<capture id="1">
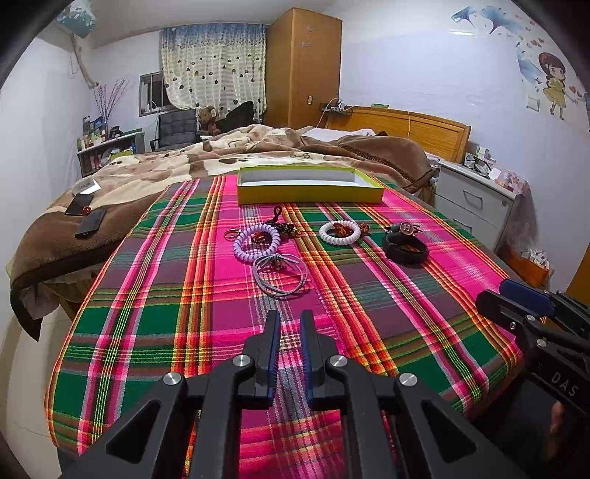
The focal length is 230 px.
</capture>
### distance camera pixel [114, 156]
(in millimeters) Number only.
1561

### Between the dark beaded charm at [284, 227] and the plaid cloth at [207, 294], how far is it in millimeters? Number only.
131

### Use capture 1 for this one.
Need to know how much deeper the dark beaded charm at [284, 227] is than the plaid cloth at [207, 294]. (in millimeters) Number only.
85

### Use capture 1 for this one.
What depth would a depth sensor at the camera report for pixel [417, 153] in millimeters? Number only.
866

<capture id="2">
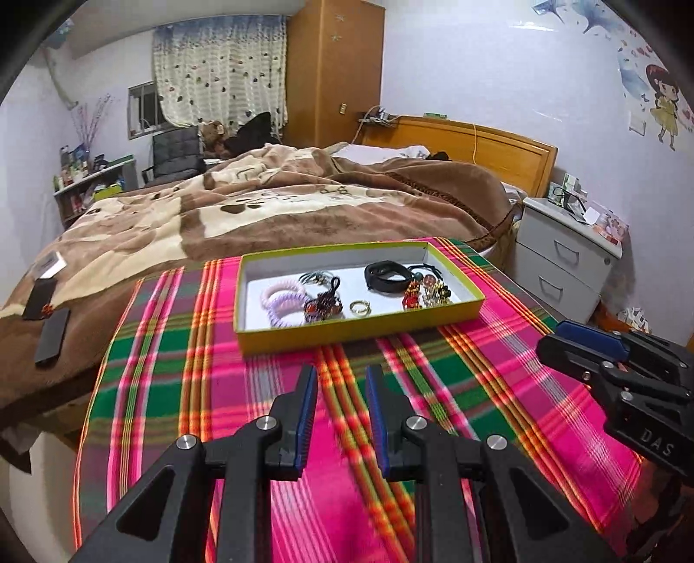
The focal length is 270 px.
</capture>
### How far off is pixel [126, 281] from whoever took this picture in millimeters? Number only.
435

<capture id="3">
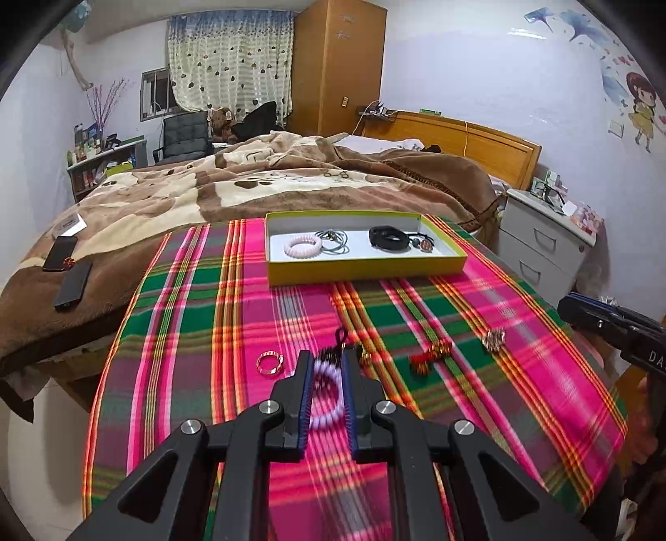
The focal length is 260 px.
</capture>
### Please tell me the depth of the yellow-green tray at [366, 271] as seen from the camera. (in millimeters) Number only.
309

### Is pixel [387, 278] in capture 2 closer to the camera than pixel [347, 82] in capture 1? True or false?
true

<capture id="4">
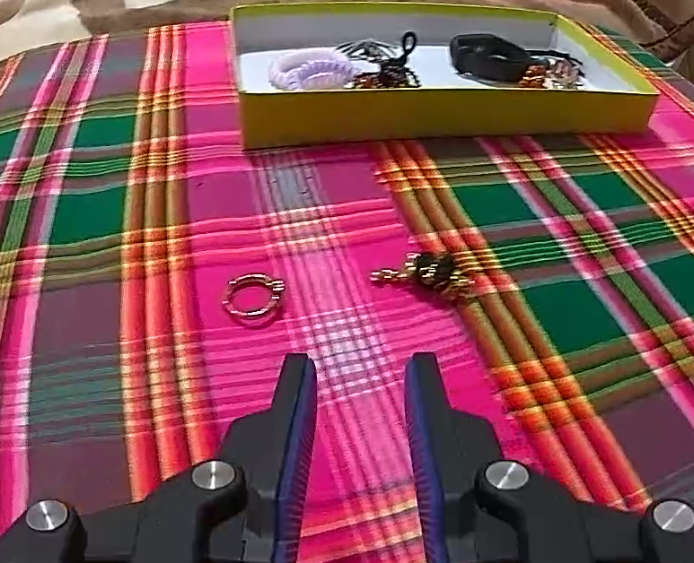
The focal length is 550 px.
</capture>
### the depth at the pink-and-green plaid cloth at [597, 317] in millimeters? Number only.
218

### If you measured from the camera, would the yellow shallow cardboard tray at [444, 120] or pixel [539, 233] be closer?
pixel [539, 233]

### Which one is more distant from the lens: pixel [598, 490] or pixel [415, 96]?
pixel [415, 96]

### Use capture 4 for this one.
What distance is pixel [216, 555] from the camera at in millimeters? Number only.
72

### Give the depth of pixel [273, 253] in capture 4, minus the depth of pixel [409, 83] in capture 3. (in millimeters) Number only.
-1179

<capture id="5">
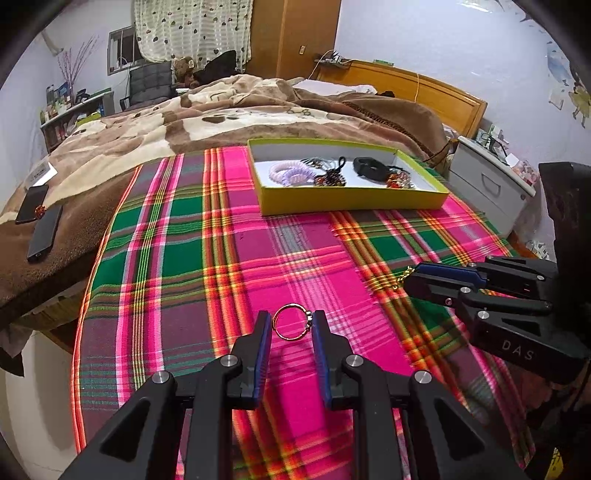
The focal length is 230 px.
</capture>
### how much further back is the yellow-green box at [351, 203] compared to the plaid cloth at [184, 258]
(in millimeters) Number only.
66

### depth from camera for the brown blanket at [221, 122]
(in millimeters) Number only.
615

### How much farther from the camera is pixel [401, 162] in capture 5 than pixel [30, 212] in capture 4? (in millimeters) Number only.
127

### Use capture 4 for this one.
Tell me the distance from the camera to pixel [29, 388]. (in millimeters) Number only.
173

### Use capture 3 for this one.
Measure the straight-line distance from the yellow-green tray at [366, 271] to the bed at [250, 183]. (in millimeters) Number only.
651

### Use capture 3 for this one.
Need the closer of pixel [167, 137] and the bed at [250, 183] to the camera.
bed at [250, 183]

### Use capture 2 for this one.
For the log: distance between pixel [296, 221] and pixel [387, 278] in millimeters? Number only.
399

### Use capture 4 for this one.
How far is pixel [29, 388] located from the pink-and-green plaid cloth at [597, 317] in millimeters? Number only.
227

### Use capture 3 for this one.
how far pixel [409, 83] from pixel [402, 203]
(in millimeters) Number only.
1524

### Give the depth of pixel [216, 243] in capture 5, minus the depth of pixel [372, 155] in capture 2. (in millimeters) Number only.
-1234

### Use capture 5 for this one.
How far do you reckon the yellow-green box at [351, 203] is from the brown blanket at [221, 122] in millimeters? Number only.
607

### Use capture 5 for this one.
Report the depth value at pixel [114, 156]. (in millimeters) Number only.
425

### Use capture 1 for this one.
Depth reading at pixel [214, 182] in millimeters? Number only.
495

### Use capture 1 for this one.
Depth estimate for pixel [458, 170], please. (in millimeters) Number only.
742

